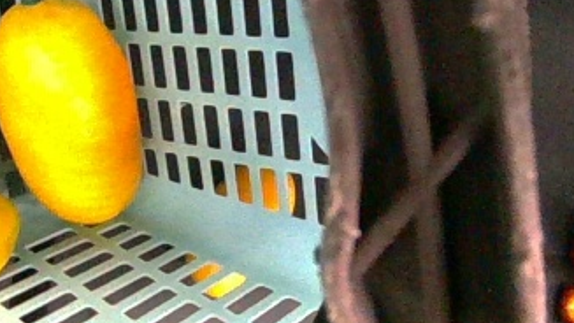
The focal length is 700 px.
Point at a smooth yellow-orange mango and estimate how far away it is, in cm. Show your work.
Position in the image: (62, 88)
Edges: (0, 126), (134, 90)
Apparent span = √((134 - 0)² + (126 - 90)²) = 139 px
Actual span ≈ 5.5 cm
Depth = focal length · actual span / apparent span = 700 · 5.5 / 139 = 27.7 cm
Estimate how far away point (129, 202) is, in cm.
31.9
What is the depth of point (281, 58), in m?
0.269
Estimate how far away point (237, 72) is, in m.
0.283
